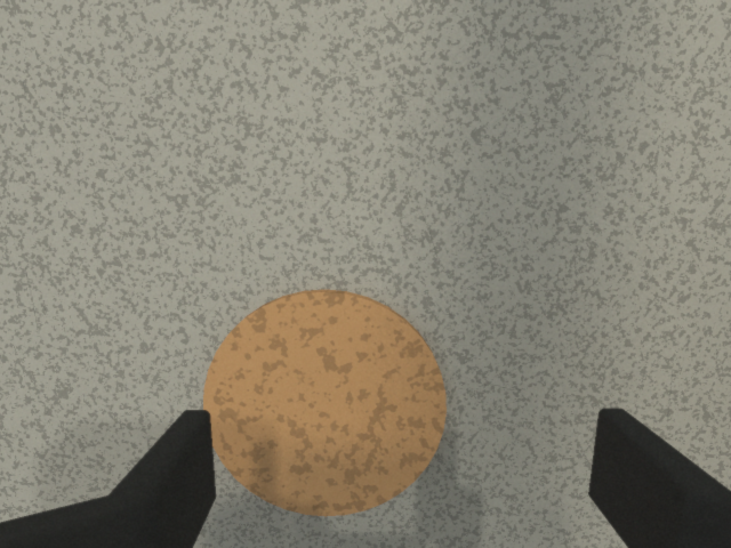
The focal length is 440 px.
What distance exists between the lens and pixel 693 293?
0.150m

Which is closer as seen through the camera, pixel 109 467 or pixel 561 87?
pixel 561 87

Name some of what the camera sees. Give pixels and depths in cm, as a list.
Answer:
- coaster [324,403]: 15.3 cm

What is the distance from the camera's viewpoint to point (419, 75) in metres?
0.136

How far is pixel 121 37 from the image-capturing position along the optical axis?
0.134 meters

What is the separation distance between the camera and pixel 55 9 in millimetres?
133

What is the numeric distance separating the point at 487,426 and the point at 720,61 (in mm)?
140

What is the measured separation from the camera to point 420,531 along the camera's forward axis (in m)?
0.168

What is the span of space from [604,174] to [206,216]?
0.131m

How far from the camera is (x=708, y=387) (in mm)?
156

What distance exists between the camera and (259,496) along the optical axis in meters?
0.161

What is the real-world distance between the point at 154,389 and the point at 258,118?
102 mm

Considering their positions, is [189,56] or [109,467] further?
[109,467]

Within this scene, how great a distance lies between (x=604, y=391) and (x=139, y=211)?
0.172m

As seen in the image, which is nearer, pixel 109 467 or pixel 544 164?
pixel 544 164

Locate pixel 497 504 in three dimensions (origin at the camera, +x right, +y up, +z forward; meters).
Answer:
(0.050, -0.087, 0.166)

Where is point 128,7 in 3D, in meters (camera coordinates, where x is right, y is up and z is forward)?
(-0.072, 0.081, 0.133)

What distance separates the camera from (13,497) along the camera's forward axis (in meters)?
0.165
